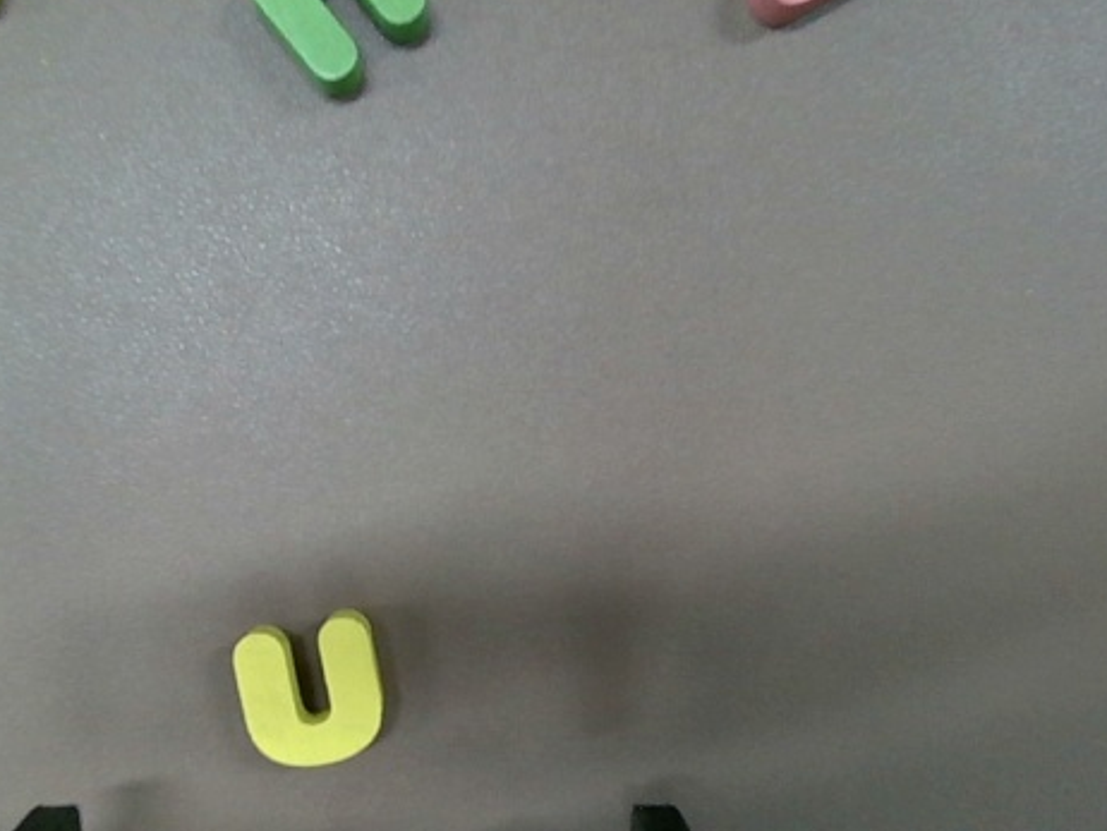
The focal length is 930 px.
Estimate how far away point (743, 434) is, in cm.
16.1
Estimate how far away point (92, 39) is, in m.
0.157
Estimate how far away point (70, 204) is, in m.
0.158
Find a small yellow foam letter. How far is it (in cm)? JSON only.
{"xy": [300, 738], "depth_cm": 15.6}
